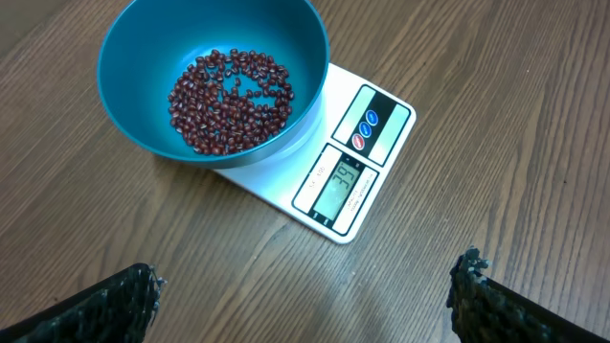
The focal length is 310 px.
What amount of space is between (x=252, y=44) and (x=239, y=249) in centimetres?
19.2

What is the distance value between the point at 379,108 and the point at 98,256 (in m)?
0.29

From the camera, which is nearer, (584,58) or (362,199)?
(362,199)

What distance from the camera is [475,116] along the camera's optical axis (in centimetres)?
31.6

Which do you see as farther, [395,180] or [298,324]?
[395,180]

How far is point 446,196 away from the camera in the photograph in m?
0.29

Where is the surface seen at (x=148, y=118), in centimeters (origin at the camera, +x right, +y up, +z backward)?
(-12.7, 4.3, -25.3)

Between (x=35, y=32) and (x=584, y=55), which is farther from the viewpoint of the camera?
(x=35, y=32)

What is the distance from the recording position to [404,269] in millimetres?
272

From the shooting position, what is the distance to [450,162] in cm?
30.2

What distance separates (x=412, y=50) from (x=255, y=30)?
0.572 ft

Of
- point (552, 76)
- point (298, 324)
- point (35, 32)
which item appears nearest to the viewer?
point (298, 324)

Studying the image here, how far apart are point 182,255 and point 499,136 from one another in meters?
0.33

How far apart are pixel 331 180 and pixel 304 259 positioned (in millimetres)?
74

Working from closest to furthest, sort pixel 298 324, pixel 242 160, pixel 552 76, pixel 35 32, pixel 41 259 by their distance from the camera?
pixel 242 160
pixel 298 324
pixel 41 259
pixel 552 76
pixel 35 32

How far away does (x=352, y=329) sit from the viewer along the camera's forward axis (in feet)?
0.84

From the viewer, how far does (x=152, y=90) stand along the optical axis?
267 mm

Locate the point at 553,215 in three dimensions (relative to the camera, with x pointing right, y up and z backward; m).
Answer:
(0.230, -0.040, -0.283)

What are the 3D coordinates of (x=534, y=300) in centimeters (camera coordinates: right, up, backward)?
(19.6, -11.0, -26.1)

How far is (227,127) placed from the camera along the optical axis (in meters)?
0.27

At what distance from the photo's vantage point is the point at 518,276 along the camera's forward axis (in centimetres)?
26.7

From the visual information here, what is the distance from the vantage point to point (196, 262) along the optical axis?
278 mm

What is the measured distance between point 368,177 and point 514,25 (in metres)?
0.26
